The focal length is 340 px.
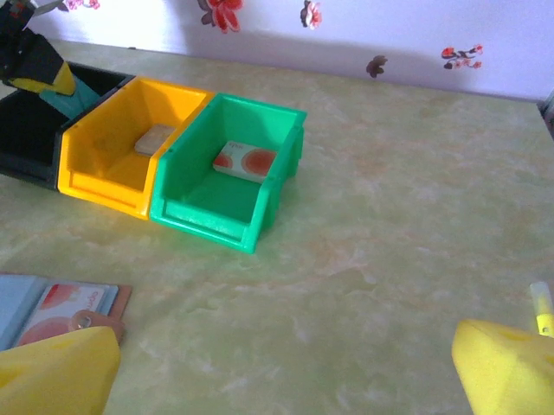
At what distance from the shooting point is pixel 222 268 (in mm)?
357

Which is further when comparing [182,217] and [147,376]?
[182,217]

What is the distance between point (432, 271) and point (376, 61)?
1.350 ft

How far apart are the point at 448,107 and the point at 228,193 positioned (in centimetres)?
40.9

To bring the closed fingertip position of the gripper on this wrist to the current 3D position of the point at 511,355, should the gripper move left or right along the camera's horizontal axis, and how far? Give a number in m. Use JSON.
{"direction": "right", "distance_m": 0.048}

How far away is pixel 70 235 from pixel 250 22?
0.46 m

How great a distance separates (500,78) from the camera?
1.900 feet

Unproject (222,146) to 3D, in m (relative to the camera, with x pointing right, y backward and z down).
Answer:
(-0.079, -0.465, -0.085)

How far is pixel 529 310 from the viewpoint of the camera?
0.33m

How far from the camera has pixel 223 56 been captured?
655 millimetres

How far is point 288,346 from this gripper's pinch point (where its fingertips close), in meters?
0.23

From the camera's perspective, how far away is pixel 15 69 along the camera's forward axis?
37.4 centimetres

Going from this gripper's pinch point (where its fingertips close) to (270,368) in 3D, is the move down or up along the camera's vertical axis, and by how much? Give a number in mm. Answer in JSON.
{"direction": "down", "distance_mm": 104}

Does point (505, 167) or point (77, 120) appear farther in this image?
point (505, 167)

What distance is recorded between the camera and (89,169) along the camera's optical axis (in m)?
0.41

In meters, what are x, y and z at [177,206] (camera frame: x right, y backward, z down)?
(-0.106, -0.351, -0.002)

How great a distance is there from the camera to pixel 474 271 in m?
0.36

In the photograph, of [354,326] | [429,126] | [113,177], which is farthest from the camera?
[429,126]

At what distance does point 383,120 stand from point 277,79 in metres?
0.21

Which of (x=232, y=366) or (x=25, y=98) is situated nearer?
(x=232, y=366)

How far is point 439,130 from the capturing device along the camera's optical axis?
0.52 m

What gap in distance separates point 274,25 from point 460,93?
1.154 feet

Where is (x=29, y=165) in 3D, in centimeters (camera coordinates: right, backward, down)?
(-29.3, -39.1, -5.0)

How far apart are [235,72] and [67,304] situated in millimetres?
480

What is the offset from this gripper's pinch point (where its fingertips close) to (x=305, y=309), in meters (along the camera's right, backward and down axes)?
(0.024, -0.236, 0.063)

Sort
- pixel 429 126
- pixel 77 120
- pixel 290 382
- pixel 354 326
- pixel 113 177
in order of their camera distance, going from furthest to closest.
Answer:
1. pixel 429 126
2. pixel 113 177
3. pixel 77 120
4. pixel 354 326
5. pixel 290 382

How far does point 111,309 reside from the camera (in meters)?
0.32
